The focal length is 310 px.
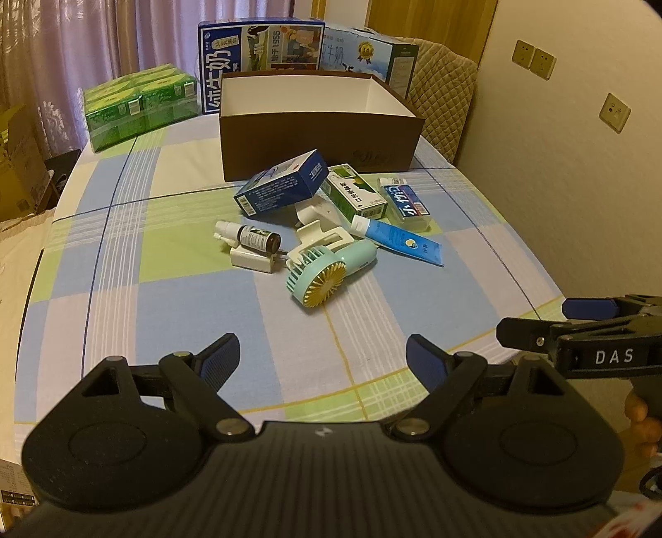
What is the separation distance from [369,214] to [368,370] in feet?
0.71

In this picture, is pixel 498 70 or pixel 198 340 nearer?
pixel 198 340

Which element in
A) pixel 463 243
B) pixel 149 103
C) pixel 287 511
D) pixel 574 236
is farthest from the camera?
pixel 574 236

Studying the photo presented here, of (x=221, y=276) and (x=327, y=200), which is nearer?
(x=221, y=276)

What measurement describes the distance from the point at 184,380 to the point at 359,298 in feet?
0.94

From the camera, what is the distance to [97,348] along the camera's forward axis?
262 mm

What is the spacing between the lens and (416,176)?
0.54 metres

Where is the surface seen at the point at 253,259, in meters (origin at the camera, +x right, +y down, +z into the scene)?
(-0.082, -0.008, 0.353)

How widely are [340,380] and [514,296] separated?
0.28 meters

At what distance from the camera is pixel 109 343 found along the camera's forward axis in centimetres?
27.0

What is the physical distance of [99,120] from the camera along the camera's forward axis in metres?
0.45

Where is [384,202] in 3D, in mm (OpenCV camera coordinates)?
(83, -90, 424)

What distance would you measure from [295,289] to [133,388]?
254 mm

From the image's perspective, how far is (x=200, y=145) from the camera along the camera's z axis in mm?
531

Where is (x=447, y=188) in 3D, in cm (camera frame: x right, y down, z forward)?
(22.5, -14.2, 52.7)

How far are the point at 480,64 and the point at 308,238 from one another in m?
0.99

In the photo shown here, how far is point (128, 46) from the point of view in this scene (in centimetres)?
91.1

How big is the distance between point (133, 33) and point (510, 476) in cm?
162.8

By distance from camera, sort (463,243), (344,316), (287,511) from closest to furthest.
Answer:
(287,511) < (344,316) < (463,243)

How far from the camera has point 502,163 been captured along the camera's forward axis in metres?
0.91

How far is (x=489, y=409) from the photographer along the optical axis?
60 mm

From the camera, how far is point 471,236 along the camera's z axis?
449 millimetres

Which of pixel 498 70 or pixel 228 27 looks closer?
pixel 228 27
